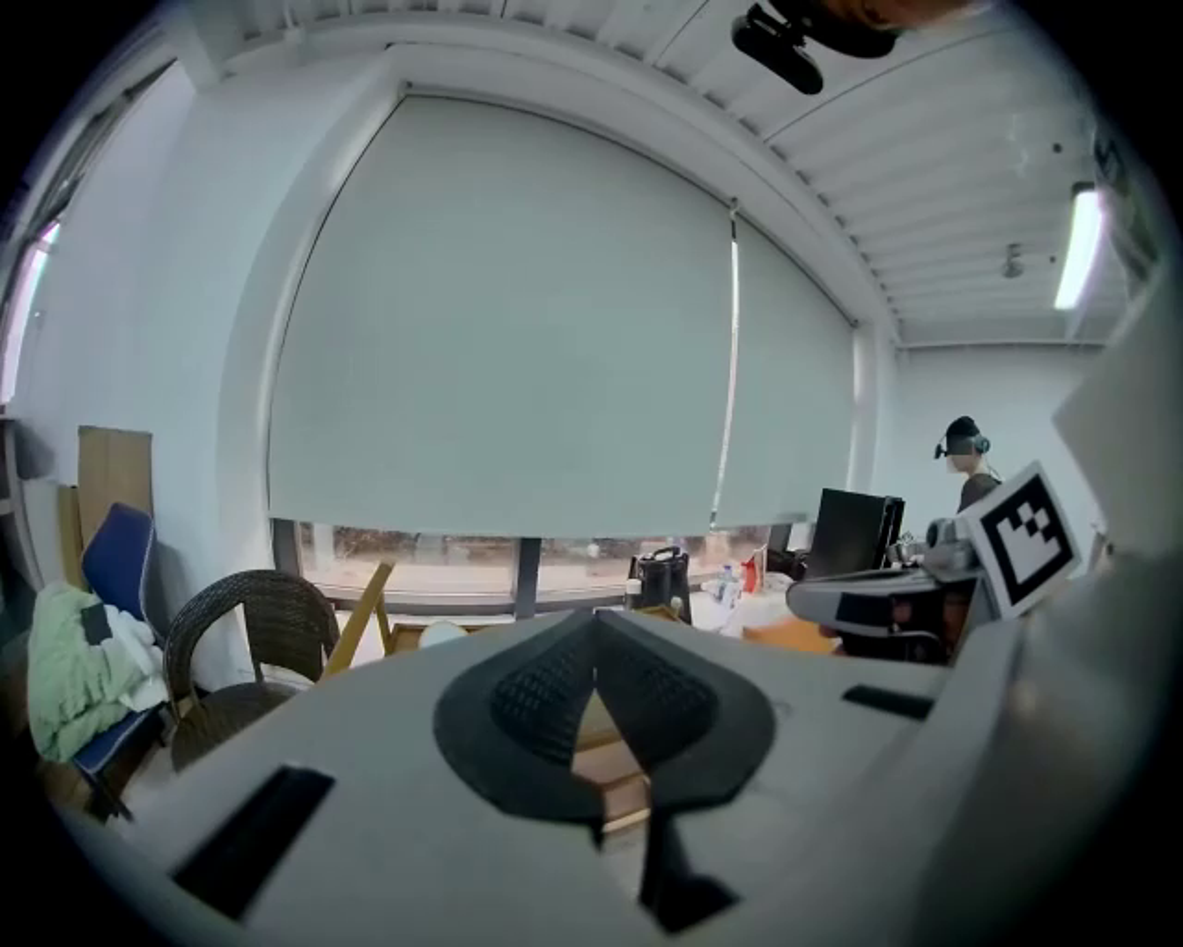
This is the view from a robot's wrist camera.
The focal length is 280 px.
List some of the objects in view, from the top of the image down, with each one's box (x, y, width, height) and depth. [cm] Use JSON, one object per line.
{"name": "white window blind", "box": [268, 98, 462, 438], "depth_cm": 81.0}
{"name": "white window blind", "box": [717, 220, 137, 307], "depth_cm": 147.0}
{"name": "black bag", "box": [628, 546, 63, 77], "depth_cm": 105.5}
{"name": "black bag", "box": [767, 549, 41, 32], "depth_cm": 150.2}
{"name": "clear plastic bottle", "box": [719, 562, 22, 48], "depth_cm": 127.9}

